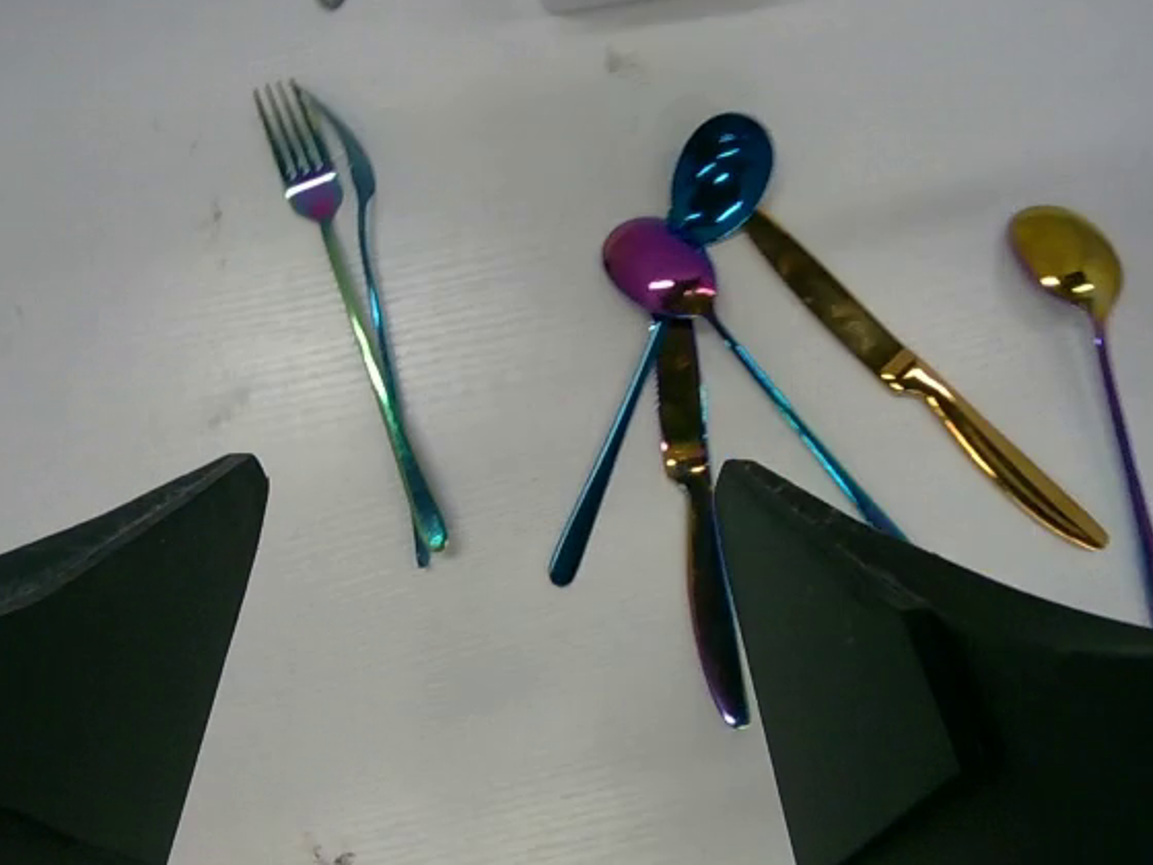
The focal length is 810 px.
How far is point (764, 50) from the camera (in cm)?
36.2
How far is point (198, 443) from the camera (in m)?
0.34
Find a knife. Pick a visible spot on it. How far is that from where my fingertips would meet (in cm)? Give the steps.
Where the fingertips would meet: at (489, 475), depth: about 14.9 cm
Knife: at (845, 318), depth: about 34.3 cm
Forward = object depth - fingertip depth = 34.3 - 14.9 = 19.4 cm
Right of the fingertips: about 14.5 cm
Down from the fingertips: about -4.5 cm
Total distance = sqrt(forward^2 + right^2 + down^2) = sqrt(19.4^2 + 14.5^2 + (-4.5)^2) = 24.6 cm
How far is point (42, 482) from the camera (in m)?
0.34
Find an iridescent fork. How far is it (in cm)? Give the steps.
Pixel: (301, 149)
Edges: (278, 81), (431, 551)
Apparent size = sqrt((431 - 278)^2 + (551 - 81)^2) = 494 px
Actual size: about 22.0 cm
Distance from the camera = focal length * actual size / apparent size = 810 * 22.0 / 494 = 36.1 cm
